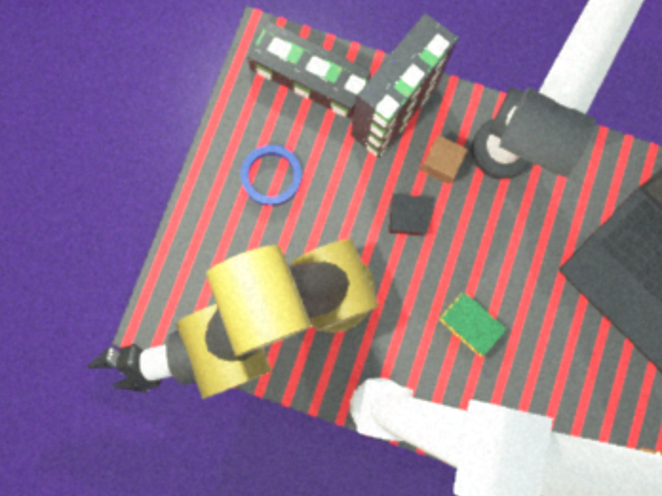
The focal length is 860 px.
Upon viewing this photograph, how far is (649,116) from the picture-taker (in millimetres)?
2335

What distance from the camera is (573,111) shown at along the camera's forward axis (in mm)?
986

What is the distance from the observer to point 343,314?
49.38 inches

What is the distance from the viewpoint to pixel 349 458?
219.4 centimetres

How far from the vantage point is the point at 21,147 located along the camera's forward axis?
7.503 ft

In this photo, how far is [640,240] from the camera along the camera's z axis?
4.719 feet

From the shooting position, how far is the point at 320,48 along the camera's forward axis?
1421 mm

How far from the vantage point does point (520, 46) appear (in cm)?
235.6

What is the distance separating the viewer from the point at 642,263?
1433mm
